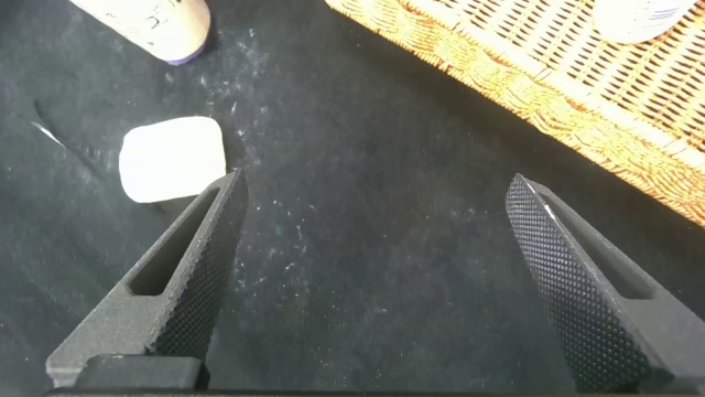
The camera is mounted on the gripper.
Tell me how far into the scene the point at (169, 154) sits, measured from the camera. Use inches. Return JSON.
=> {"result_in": 11.3}
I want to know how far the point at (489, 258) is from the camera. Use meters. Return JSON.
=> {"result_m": 0.258}
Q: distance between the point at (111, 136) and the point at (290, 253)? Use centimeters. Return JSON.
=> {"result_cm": 19.6}
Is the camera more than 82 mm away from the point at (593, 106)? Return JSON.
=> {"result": true}
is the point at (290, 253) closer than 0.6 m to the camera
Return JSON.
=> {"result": true}
